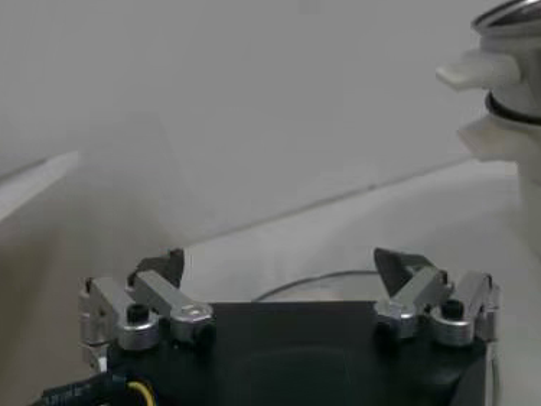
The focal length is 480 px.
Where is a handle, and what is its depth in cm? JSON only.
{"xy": [486, 70], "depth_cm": 34.8}
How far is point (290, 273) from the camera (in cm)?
55.8
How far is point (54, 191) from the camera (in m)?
0.770
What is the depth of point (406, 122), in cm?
69.4
